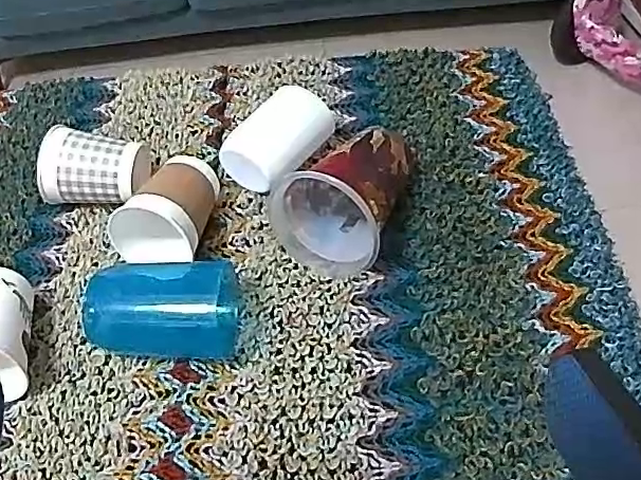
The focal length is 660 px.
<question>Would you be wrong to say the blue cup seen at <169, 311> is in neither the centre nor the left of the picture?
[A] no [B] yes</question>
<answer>[B] yes</answer>
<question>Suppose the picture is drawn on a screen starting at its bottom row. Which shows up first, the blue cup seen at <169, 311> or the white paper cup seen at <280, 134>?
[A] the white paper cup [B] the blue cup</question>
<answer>[B] the blue cup</answer>
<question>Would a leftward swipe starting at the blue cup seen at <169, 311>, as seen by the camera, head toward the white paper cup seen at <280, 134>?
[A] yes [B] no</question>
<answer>[B] no</answer>
